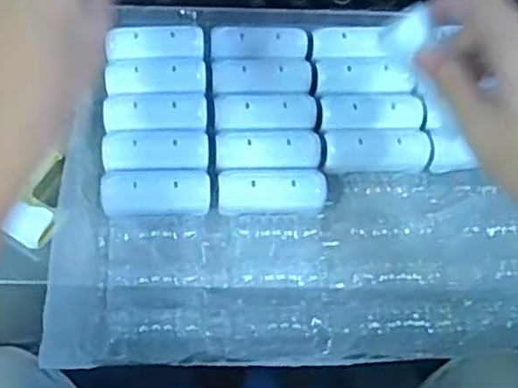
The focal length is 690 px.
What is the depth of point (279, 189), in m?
0.487
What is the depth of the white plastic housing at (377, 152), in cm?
50.9
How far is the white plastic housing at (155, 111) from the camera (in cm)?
51.1
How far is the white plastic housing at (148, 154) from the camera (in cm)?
49.7
